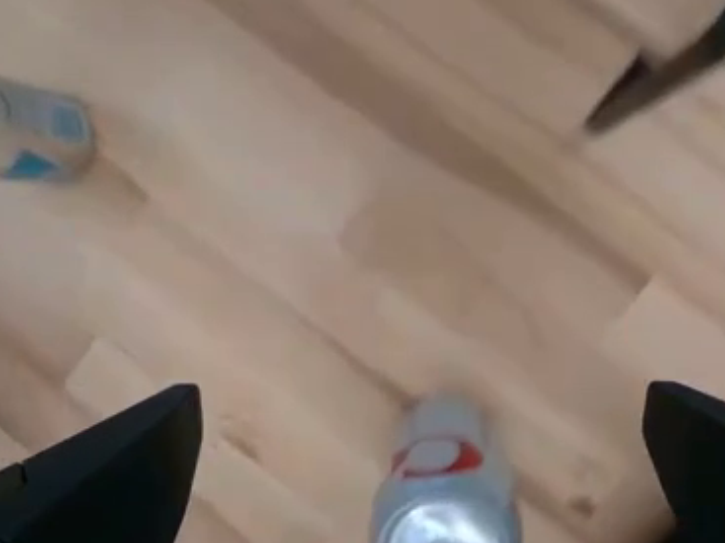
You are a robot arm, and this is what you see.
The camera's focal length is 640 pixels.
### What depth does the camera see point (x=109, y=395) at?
40.2 cm

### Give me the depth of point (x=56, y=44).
38.7 cm

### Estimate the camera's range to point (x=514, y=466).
36.9 cm

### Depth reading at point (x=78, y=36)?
38.5 cm

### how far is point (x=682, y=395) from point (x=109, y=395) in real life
37.4 cm

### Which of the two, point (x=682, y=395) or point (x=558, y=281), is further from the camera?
point (x=558, y=281)

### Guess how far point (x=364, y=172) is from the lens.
36.7 cm

